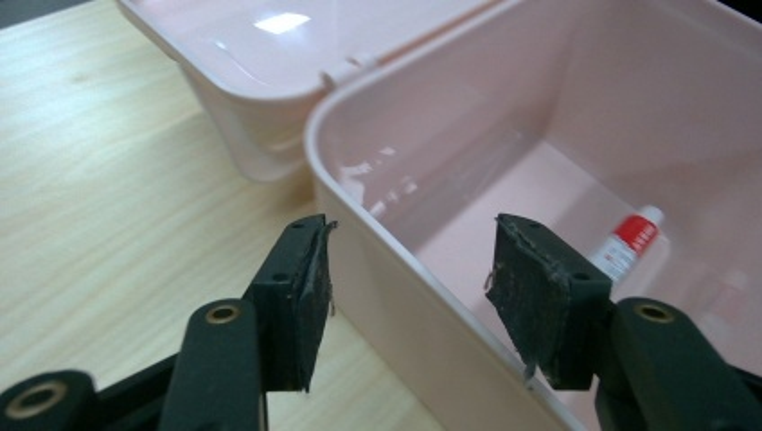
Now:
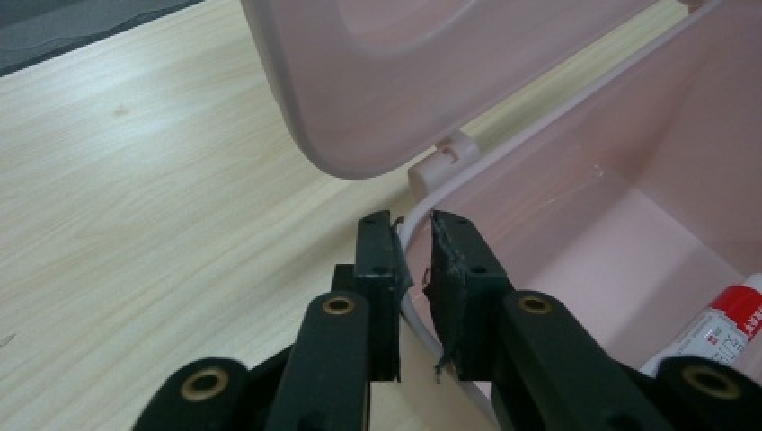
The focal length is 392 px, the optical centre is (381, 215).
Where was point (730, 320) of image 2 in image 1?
[622, 241]
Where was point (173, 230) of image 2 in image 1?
[138, 183]
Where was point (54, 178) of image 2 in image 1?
[14, 139]
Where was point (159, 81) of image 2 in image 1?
[117, 53]
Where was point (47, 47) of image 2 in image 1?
out of view
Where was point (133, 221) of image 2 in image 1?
[98, 176]
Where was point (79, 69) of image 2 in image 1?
[33, 39]
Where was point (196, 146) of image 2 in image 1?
[158, 110]
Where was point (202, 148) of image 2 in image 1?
[163, 112]
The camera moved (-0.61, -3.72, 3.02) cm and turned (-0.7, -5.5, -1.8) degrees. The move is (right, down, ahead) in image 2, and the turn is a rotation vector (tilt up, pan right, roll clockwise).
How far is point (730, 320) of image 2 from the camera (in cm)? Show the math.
Match in image 1: (622, 241)
Lens distortion: small
Corrected for the turn = (622, 241) rotated by (0.7, 5.5, 1.8) degrees = (676, 246)
Shift in y = 246 - 320 = -74 px
Pixels from centre = 246 - 215 = 31 px
Depth = (focal length * move down - pixels from centre * move ahead) / shift = (392 * (-3.72) - 31 * 3.02) / (-74) = (-1458.24 - 93.62) / (-74) = -1551.86 / (-74) = 21.0 cm
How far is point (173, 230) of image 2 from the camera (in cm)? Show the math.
Match in image 1: (138, 183)
Lens distortion: small
Corrected for the turn = (138, 183) rotated by (0.7, 5.5, 1.8) degrees = (188, 173)
Shift in y = 173 - 230 = -57 px
Pixels from centre = 173 - 215 = -42 px
Depth = (focal length * move down - pixels from centre * move ahead) / shift = (392 * (-3.72) - (-42) * 3.02) / (-57) = (-1458.24 - (-126.84)) / (-57) = -1331.4 / (-57) = 23.4 cm
